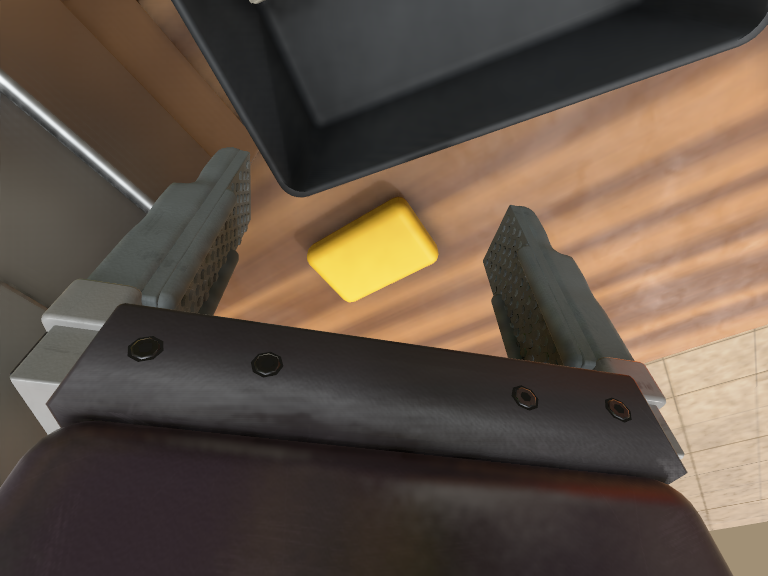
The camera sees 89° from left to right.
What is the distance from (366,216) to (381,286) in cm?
6.0

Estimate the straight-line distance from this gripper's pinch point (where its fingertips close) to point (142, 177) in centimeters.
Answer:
9.6

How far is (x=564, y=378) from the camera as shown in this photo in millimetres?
72

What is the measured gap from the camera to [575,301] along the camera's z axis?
0.11 metres

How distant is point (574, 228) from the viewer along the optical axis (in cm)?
30.3

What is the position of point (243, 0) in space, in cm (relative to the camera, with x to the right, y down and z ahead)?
(-6.8, -14.0, 19.1)

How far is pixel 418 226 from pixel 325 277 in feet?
0.27

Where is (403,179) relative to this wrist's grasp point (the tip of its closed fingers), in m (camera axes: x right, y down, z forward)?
(0.016, -0.047, 0.126)

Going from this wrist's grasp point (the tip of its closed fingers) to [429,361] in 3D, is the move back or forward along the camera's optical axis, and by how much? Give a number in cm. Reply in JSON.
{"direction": "back", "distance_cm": 8.2}

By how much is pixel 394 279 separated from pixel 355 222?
0.181 feet

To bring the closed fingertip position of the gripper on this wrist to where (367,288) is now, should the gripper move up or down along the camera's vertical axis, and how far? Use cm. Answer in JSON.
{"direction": "down", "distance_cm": 3.0}

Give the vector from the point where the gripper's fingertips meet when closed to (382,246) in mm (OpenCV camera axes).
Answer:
(1, -1, 137)

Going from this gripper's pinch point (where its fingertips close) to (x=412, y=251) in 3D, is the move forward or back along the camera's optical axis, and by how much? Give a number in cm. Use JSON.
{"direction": "forward", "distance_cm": 14.0}

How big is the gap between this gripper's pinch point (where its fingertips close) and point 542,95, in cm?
8.9

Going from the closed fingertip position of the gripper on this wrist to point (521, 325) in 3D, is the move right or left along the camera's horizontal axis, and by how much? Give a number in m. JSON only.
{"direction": "right", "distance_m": 0.045}

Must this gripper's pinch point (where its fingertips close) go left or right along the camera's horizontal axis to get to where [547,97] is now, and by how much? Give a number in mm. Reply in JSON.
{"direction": "right", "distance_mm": 70}

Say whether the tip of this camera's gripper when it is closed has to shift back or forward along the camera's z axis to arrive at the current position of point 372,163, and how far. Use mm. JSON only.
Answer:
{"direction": "forward", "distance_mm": 28}

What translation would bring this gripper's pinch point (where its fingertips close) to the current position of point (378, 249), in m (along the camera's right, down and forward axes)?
(-0.002, 0.001, 0.139)

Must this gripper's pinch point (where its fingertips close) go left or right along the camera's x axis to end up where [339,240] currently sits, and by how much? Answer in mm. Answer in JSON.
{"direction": "left", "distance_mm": 30}

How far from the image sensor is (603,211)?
0.29 meters
